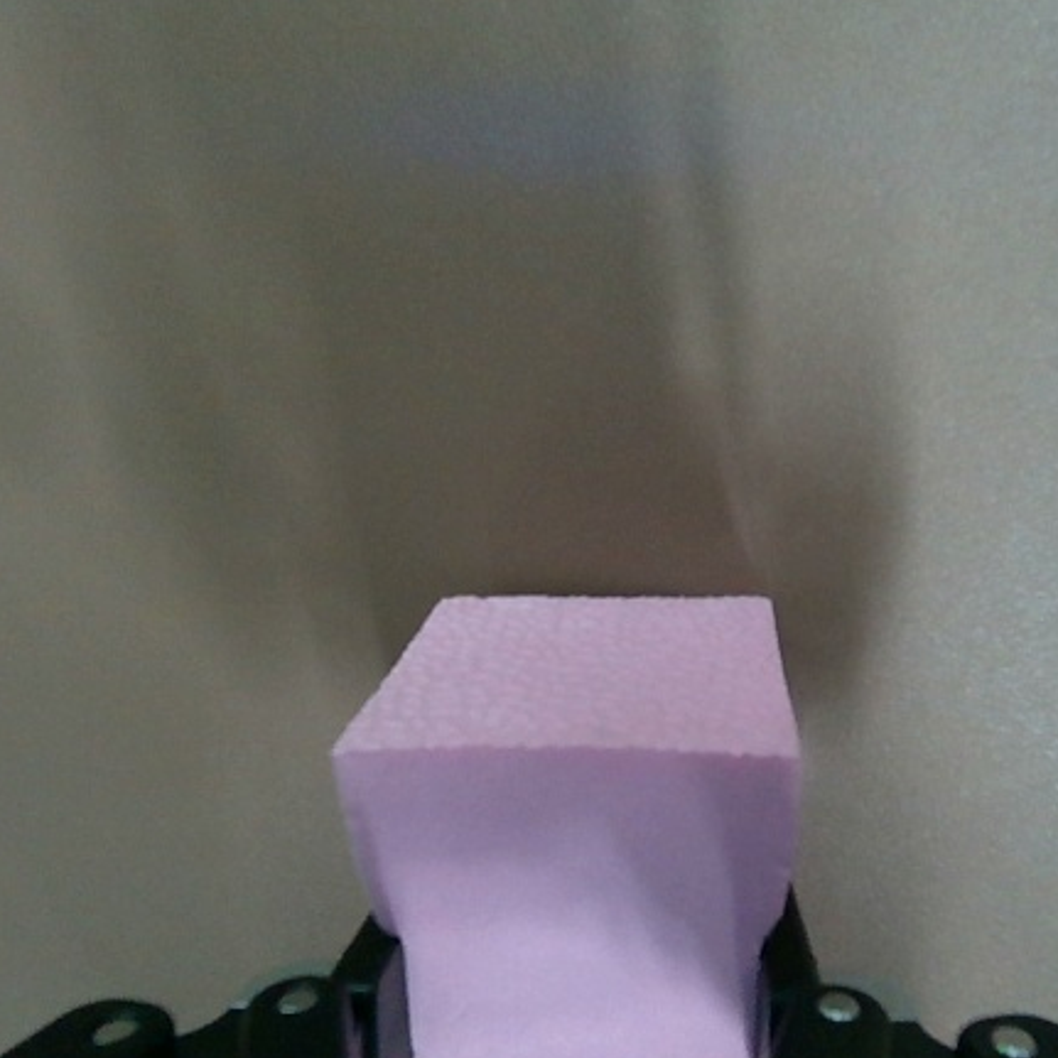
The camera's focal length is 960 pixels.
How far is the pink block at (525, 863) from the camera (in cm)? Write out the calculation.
Physical size ≈ 5.8 cm
Endpoints: (358, 862), (790, 867)
Apparent size = √((790 − 358)² + (867 − 862)²) = 432 px
Depth = focal length × physical size / apparent size = 960 × 5.8 / 432 = 12.9 cm
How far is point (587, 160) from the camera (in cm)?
15.1
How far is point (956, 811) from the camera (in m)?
0.177
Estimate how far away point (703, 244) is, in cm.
15.3
